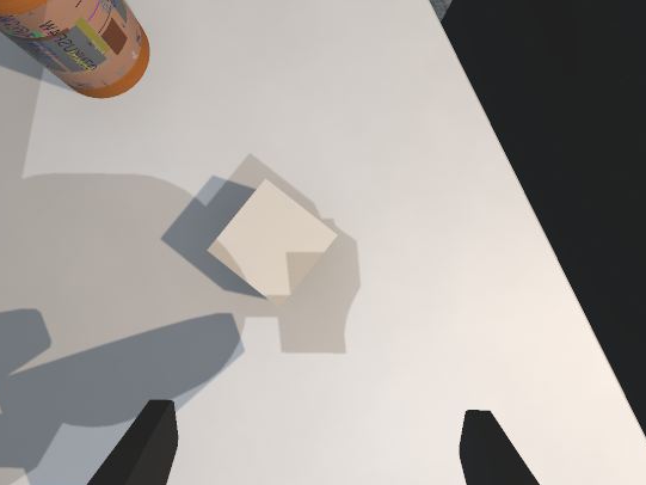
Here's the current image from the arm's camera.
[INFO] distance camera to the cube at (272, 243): 225 mm
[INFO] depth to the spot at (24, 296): 263 mm
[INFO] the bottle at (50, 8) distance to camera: 189 mm
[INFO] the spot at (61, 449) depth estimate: 258 mm
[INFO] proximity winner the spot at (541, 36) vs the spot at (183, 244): the spot at (183, 244)
